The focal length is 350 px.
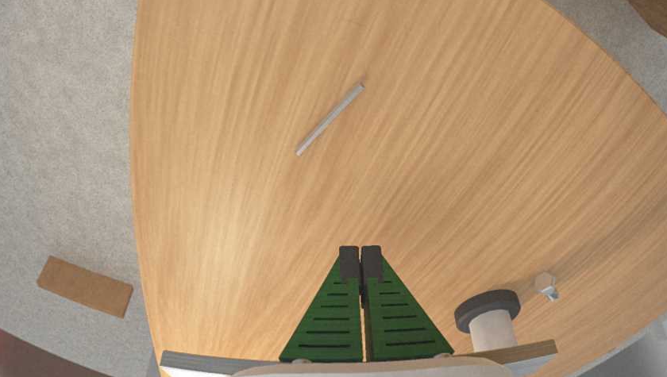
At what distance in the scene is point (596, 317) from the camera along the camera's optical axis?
1.614 feet

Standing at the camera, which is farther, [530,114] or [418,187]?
[418,187]

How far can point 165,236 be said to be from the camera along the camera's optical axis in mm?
316

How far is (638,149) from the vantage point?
9.48 inches

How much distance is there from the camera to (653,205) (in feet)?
0.959

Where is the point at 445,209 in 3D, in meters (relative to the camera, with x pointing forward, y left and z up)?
(0.290, -0.096, -0.018)

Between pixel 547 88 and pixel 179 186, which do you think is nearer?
pixel 547 88

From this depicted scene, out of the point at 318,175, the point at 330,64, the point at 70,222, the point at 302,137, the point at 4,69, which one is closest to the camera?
the point at 330,64

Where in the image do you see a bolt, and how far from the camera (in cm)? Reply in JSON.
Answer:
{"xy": [546, 285], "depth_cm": 35.1}

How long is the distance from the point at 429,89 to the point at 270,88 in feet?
0.338

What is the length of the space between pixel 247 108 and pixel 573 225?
33.8 cm

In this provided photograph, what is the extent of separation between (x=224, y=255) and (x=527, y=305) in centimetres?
40.6

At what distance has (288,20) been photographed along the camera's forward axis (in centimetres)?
18.5

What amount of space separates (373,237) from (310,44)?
0.599ft

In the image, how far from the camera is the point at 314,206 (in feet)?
0.941

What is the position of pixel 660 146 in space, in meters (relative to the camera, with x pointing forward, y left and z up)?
(0.237, -0.323, 0.041)

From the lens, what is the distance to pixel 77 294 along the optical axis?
149.4 centimetres

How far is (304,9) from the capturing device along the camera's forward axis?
18.1cm
